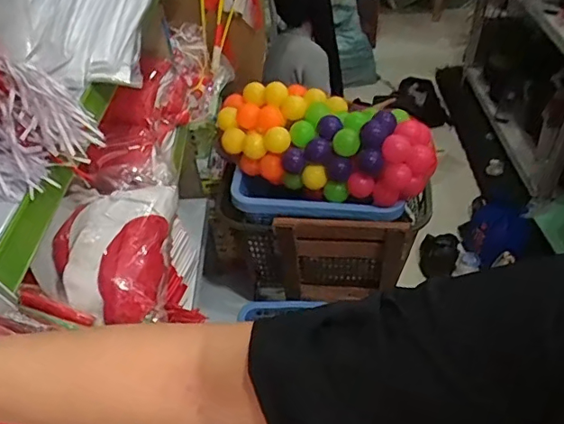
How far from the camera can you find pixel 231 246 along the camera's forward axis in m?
1.658

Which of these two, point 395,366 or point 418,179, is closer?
point 395,366

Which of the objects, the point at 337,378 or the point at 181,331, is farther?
the point at 181,331

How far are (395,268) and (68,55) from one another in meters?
0.938

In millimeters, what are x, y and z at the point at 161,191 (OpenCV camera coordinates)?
(-209, -35, 913)

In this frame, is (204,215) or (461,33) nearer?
(204,215)

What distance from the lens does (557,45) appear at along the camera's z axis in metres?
1.544

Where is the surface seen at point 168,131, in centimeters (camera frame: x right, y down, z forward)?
(-25.3, -17.9, 116.9)

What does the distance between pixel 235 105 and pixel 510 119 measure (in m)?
1.091

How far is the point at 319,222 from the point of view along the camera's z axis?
1190mm

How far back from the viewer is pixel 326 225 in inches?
47.20

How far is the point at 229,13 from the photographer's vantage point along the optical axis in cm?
157.7

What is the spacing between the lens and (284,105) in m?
1.246

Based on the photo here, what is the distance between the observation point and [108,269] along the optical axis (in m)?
0.784

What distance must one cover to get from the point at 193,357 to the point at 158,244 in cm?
54.9

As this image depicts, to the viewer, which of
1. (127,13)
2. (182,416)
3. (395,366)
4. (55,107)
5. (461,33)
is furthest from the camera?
(461,33)

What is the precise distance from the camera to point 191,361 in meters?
0.320

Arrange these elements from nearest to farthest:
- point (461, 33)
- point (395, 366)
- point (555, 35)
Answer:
point (395, 366), point (555, 35), point (461, 33)

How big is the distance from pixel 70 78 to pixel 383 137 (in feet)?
2.203

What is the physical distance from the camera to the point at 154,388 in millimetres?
318

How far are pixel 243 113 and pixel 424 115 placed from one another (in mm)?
1125

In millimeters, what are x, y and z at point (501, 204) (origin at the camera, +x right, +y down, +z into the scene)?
(679, -24, 1630)

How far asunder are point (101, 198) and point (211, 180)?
0.637 m
